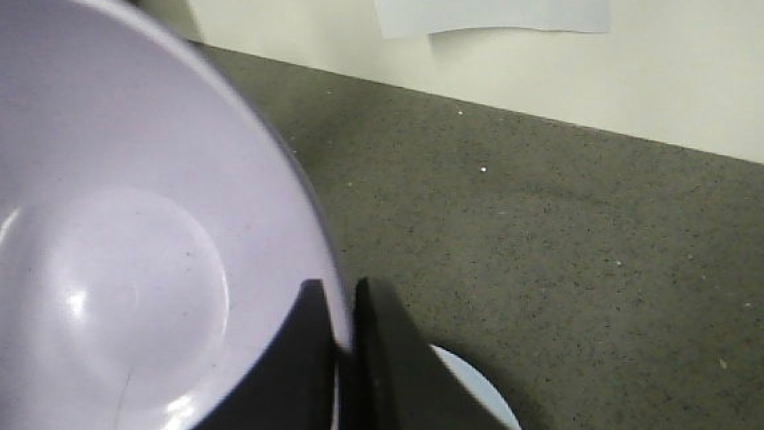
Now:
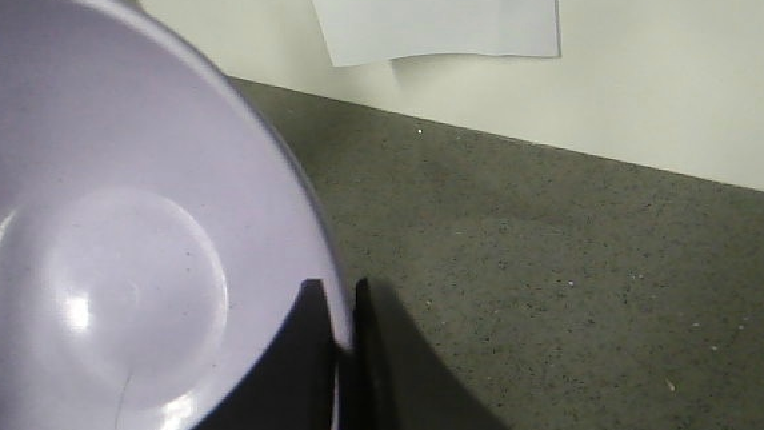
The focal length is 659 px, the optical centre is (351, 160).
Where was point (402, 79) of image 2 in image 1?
[444, 60]
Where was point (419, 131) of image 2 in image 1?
[460, 113]
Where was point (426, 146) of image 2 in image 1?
[467, 127]
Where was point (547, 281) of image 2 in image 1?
[594, 260]
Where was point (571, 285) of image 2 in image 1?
[619, 264]
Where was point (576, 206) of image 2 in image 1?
[623, 187]
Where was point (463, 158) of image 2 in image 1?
[505, 139]
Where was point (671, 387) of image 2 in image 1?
[723, 365]
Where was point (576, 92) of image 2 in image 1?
[625, 73]
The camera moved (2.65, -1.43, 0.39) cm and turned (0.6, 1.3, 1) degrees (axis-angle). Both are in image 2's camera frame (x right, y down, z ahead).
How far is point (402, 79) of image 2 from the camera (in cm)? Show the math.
Same point in image 1: (444, 60)
Lens distortion: small
Corrected for the turn = (444, 60) rotated by (-0.6, -1.3, -1) degrees = (427, 66)
Shift in x = 427 - 402 = 25 px
Pixels from centre = 427 - 351 = 76 px
Depth = (focal length * move right - pixels from centre * move ahead) / shift = (659 * 2.65 - 76 * 0.39) / 25 = (1746.35 - 29.64) / 25 = 1716.71 / 25 = 68.7 cm
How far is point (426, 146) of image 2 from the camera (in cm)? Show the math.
Same point in image 1: (467, 127)
Lens distortion: small
Corrected for the turn = (467, 127) rotated by (-0.6, -1.3, -1) degrees = (451, 132)
Shift in x = 451 - 426 = 25 px
Pixels from centre = 451 - 351 = 100 px
Depth = (focal length * move right - pixels from centre * move ahead) / shift = (659 * 2.65 - 100 * 0.39) / 25 = (1746.35 - 39) / 25 = 1707.35 / 25 = 68.3 cm
